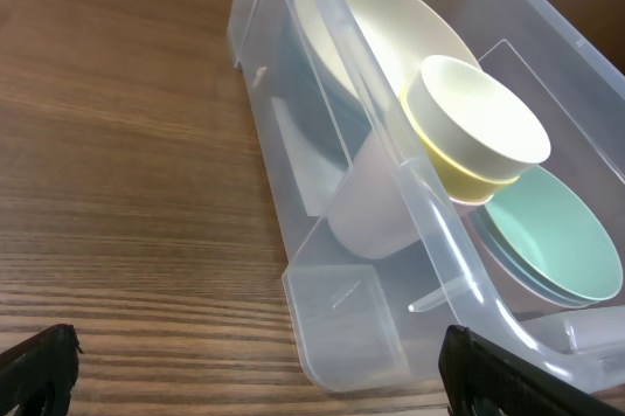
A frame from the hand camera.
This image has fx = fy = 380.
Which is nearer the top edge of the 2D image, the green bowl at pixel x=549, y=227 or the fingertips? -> the green bowl at pixel x=549, y=227
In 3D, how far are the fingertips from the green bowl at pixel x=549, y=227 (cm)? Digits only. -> 30.2
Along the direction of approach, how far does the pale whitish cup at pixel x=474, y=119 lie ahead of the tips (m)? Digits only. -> 0.107
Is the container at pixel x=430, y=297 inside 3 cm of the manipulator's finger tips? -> no
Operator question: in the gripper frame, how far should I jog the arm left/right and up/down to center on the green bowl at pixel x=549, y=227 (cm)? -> 22.5 to the right, 7.0 down
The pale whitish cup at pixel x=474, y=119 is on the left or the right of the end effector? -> right
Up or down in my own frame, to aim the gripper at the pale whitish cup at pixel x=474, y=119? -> up
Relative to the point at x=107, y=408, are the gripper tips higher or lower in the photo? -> higher
